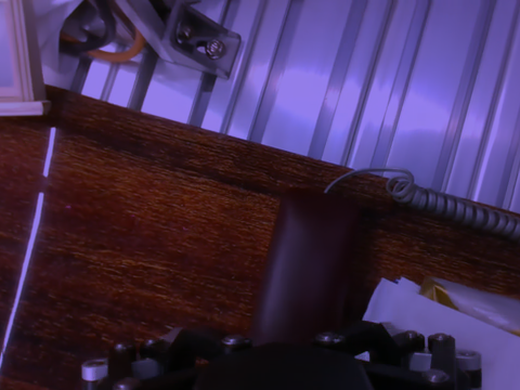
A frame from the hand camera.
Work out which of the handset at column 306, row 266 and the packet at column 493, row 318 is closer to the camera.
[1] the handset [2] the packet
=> 2
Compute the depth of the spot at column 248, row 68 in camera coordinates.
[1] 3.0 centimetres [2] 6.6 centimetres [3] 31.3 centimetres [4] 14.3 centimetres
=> 3
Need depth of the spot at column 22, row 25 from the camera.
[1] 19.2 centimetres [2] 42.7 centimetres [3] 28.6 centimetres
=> 3
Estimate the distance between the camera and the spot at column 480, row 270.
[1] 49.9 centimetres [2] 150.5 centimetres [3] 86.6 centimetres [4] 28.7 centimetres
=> 4
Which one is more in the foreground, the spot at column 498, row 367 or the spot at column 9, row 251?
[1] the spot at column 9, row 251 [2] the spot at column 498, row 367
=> 2
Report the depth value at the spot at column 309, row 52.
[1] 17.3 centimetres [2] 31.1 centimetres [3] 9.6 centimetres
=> 2
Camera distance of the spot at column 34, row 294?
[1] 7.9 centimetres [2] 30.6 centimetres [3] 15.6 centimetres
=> 2
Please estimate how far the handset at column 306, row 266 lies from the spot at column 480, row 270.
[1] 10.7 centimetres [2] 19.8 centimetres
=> 1
